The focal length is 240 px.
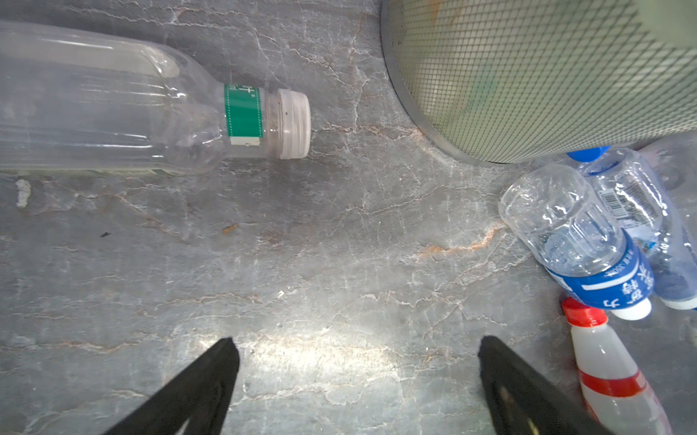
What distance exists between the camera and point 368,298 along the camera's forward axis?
0.20 m

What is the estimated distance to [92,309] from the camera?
153mm

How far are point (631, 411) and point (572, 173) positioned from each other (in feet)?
0.69

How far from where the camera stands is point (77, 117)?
0.11 m

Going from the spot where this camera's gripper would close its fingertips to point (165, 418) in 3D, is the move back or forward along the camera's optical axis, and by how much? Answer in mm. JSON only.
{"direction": "back", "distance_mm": 32}

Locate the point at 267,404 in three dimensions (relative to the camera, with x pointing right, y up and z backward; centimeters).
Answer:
(-6.3, -13.0, -17.9)

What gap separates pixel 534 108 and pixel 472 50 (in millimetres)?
46

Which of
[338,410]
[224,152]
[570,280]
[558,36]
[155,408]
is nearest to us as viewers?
[155,408]

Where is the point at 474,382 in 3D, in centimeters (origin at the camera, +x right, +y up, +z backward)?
(11.3, -14.7, -22.8)

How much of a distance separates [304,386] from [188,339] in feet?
0.29

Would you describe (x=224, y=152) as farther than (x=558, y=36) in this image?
Yes

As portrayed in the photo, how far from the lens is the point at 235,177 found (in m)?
0.18

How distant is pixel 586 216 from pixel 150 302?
0.32 m

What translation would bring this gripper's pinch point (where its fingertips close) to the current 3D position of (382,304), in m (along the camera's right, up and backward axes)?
(0.026, -0.020, -0.110)

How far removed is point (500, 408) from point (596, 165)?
263 millimetres

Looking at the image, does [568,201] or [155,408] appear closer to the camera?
[155,408]

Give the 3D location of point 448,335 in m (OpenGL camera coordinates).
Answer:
(0.085, -0.102, -0.221)

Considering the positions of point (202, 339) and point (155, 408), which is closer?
point (155, 408)

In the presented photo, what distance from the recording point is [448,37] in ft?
0.48

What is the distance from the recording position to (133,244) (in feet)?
0.52

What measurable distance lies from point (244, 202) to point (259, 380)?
12.2 cm

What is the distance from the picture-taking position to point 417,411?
212 mm

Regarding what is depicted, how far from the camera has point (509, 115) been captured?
15.1 cm

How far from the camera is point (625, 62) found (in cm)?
9.6

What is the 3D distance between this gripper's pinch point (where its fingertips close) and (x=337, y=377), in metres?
0.12

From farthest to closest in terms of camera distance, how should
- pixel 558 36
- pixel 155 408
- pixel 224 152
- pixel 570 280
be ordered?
pixel 570 280, pixel 224 152, pixel 558 36, pixel 155 408

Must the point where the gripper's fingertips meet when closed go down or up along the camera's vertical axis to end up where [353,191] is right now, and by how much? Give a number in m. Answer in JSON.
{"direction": "up", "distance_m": 0.068}
